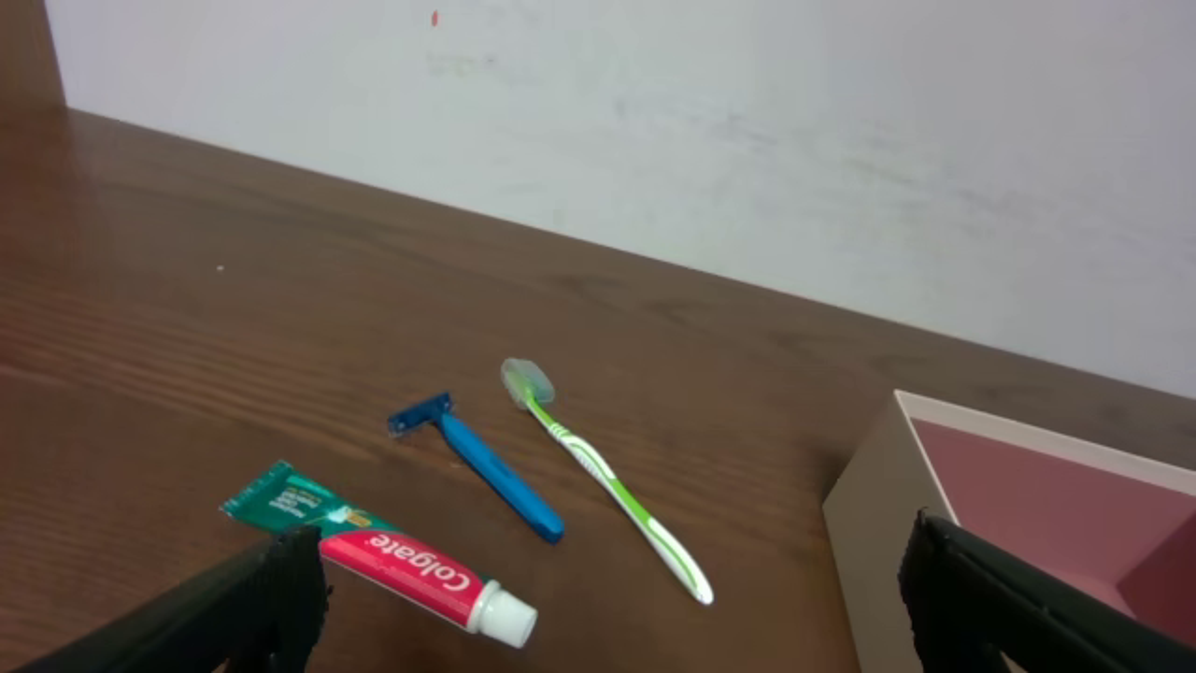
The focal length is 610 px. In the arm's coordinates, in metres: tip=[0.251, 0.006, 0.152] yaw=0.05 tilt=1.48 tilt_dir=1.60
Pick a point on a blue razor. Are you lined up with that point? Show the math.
Blue razor: at (477, 470)
Spot straight below the gripper: below the picture
Offset right in the picture ≈ -0.025 m
Offset up in the picture ≈ 0.172 m
Picture right, in the arm's axes = (cos(yaw), sin(yaw)) = (cos(0.05), sin(0.05)) = (0.999, 0.050)
Picture up, in the arm's axes = (-sin(yaw), cos(yaw)) = (-0.050, 0.999)
Move = offset right × picture right + offset up × picture up = -0.025 × (0.999, 0.050) + 0.172 × (-0.050, 0.999) = (-0.034, 0.171) m
Target = tip + move = (0.251, 0.006) + (-0.034, 0.171) = (0.217, 0.177) m
Length of the move = √((-0.034)² + 0.171²) = 0.174 m
Lined up (within 0.02 m)? 0.174 ≥ 0.02, so no
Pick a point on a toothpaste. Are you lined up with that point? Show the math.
Toothpaste: at (384, 554)
Spot straight below the gripper: below the picture
Offset right in the picture ≈ -0.055 m
Offset up in the picture ≈ 0.105 m
Picture right, in the arm's axes = (cos(yaw), sin(yaw)) = (cos(0.05), sin(0.05)) = (0.999, 0.050)
Picture up, in the arm's axes = (-sin(yaw), cos(yaw)) = (-0.050, 0.999)
Move = offset right × picture right + offset up × picture up = -0.055 × (0.999, 0.050) + 0.105 × (-0.050, 0.999) = (-0.060, 0.102) m
Target = tip + move = (0.251, 0.006) + (-0.060, 0.102) = (0.191, 0.108) m
Length of the move = √((-0.060)² + 0.102²) = 0.118 m
Lined up (within 0.02 m)? 0.118 ≥ 0.02, so no
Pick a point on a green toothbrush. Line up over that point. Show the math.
Green toothbrush: at (608, 485)
Spot straight below the gripper: below the picture
Offset right in the picture ≈ 0.045 m
Offset up in the picture ≈ 0.179 m
Picture right, in the arm's axes = (cos(yaw), sin(yaw)) = (cos(0.05), sin(0.05)) = (0.999, 0.050)
Picture up, in the arm's axes = (-sin(yaw), cos(yaw)) = (-0.050, 0.999)
Move = offset right × picture right + offset up × picture up = 0.045 × (0.999, 0.050) + 0.179 × (-0.050, 0.999) = (0.036, 0.181) m
Target = tip + move = (0.251, 0.006) + (0.036, 0.181) = (0.287, 0.187) m
Length of the move = √(0.036² + 0.181²) = 0.185 m
Lined up before moving (within 0.02 m)? 0.185 ≥ 0.02, so no
